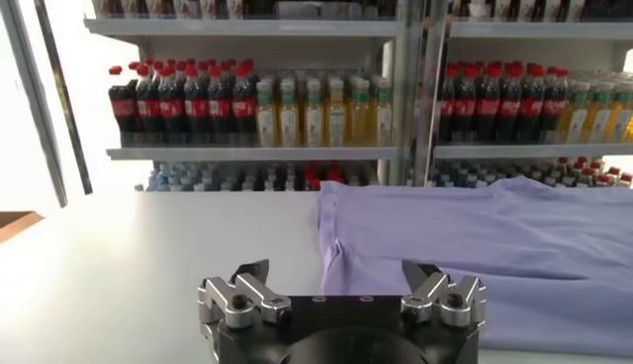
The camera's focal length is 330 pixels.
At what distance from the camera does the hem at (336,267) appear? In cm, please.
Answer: It's about 32.6 cm away.
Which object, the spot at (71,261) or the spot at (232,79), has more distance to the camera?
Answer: I think the spot at (232,79).
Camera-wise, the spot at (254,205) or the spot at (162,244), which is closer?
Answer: The spot at (162,244) is the nearer one.
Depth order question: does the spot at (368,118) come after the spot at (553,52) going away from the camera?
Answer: No
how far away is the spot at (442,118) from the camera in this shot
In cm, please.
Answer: It's about 101.2 cm away.
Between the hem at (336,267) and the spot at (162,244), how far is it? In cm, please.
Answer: It's about 20.2 cm.
